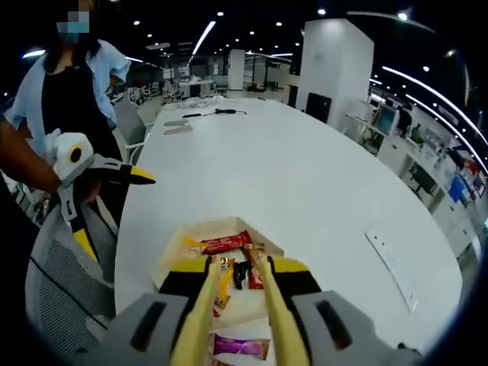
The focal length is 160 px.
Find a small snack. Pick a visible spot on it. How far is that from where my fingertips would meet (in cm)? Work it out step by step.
Where the fingertips would meet: at (254, 251), depth ≈ 12.8 cm
Small snack: at (217, 245), depth ≈ 26.9 cm
Forward = object depth − fingertip depth = 26.9 − 12.8 = 14.1 cm
Right of the fingertips ≈ -5.2 cm
Down from the fingertips ≈ 5.0 cm
Total distance = √(forward² + right² + down²) = √(14.1² + (-5.2)² + 5.0²) = 15.8 cm
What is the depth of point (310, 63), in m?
2.123
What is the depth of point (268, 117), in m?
0.965
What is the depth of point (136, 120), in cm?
118.1
